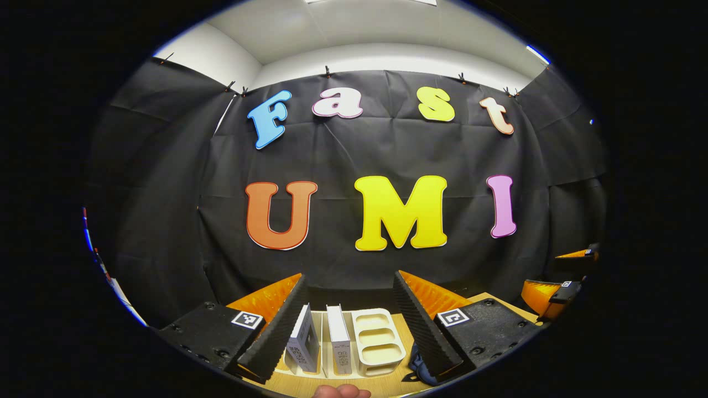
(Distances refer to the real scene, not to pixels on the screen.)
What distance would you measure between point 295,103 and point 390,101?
466 mm

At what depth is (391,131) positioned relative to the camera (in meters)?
0.653

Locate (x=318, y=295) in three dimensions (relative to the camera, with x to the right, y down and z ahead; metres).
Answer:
(-0.130, 0.407, 0.568)

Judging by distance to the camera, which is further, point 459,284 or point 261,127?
point 261,127

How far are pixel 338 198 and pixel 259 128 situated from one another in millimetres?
568

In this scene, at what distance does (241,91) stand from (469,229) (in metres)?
1.555

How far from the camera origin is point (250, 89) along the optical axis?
767mm

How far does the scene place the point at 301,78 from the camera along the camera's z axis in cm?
74.3

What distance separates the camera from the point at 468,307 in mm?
64

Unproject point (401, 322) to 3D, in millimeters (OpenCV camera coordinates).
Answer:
(184, 520, 490)

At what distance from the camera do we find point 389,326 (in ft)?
1.031

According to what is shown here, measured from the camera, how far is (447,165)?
608mm

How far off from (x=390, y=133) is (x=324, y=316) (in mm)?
752

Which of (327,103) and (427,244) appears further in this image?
(327,103)

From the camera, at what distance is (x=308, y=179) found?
0.643 m

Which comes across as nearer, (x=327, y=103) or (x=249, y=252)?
(x=249, y=252)

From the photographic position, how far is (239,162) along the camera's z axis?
671mm

